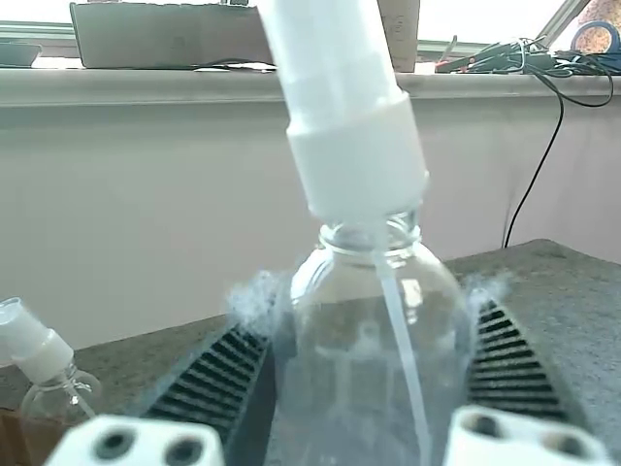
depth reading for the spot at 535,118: 638 millimeters
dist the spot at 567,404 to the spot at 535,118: 654 millimeters
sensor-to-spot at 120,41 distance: 365 millimeters
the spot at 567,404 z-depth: 79 millimeters
